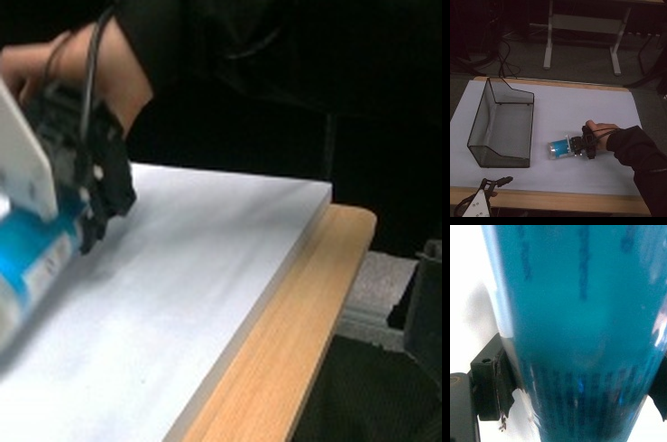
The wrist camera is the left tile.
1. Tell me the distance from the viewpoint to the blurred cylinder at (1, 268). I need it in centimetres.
26.5 centimetres
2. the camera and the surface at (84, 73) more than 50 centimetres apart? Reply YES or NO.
NO
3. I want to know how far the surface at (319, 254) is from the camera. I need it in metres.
0.456 metres
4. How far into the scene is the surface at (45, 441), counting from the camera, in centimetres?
24.5 centimetres
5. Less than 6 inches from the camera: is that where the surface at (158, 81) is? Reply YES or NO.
NO
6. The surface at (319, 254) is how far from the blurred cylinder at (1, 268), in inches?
11.2 inches
